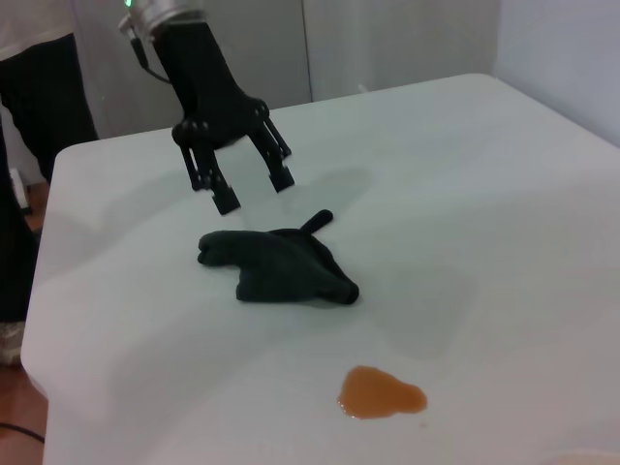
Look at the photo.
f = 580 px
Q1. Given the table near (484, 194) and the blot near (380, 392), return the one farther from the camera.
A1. The more distant is the table.

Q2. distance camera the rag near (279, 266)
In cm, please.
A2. Roughly 44.8 centimeters from the viewpoint.

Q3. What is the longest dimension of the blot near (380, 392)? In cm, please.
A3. around 5.3 centimeters

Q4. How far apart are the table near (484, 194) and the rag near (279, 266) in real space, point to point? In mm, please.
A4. Looks like 237 millimeters.

